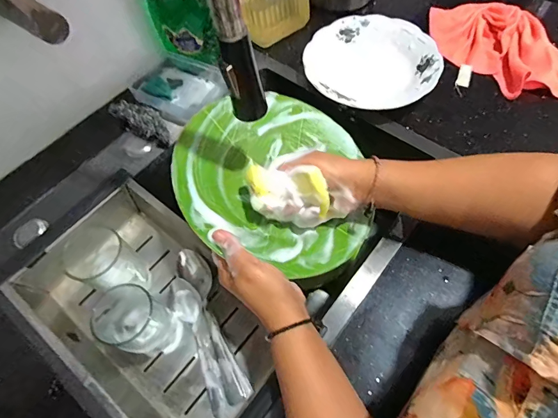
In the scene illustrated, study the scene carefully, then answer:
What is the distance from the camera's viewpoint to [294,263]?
41.1cm

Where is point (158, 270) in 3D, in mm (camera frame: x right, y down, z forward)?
(-162, 84, 524)

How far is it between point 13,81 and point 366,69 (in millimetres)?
500

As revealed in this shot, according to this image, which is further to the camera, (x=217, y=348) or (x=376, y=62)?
(x=376, y=62)

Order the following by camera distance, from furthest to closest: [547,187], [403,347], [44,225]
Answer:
[44,225] → [403,347] → [547,187]

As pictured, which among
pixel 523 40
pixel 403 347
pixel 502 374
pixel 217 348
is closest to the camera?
pixel 502 374

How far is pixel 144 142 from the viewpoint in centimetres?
58.5

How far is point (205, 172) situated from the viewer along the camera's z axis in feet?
1.425

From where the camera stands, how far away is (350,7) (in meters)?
0.692

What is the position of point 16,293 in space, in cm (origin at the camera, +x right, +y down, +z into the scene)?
(-30.9, 10.0, 47.2)

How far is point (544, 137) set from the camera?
1.683ft

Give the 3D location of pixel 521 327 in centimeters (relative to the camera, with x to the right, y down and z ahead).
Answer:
(15.8, 7.7, 22.8)

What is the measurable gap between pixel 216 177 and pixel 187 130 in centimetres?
6.2

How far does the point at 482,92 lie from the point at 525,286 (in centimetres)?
42.9

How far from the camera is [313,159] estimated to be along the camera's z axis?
0.405 meters

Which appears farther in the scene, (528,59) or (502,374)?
(528,59)

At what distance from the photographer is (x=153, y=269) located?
0.526m

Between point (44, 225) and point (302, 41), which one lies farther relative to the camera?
point (302, 41)

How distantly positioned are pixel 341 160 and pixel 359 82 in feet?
0.740

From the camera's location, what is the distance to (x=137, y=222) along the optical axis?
0.559m

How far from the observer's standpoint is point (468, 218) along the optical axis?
379 mm

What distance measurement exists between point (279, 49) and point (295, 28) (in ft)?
0.161

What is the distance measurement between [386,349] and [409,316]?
0.047m
